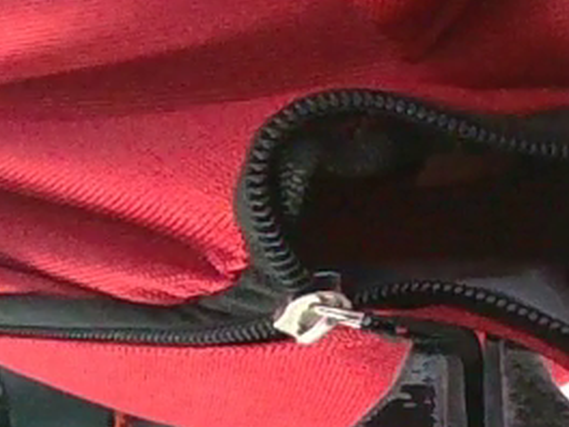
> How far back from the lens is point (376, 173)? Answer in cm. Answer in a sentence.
Point (376, 173) has a depth from the camera of 14.3 centimetres.
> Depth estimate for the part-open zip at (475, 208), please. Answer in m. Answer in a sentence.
The camera is separated from the part-open zip at (475, 208) by 0.140 metres.
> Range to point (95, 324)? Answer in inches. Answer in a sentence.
The estimated depth of point (95, 324) from the camera is 7.9 inches.
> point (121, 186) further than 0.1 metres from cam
yes
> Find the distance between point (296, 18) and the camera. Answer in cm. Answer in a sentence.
Point (296, 18) lies at roughly 17.9 centimetres from the camera.
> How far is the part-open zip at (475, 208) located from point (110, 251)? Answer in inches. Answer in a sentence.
The Euclidean distance from the part-open zip at (475, 208) to point (110, 251) measures 3.3 inches.
